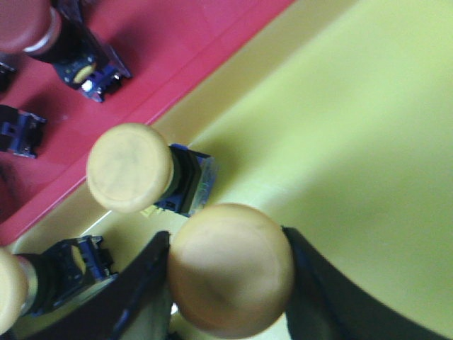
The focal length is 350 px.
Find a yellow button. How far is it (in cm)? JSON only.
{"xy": [129, 166], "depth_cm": 14.3}
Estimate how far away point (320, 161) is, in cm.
19.9
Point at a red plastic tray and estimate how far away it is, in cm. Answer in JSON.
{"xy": [173, 42], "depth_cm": 23.7}
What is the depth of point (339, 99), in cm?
20.2
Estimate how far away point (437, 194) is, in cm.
18.1
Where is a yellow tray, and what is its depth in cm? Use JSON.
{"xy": [324, 123], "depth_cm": 20.2}
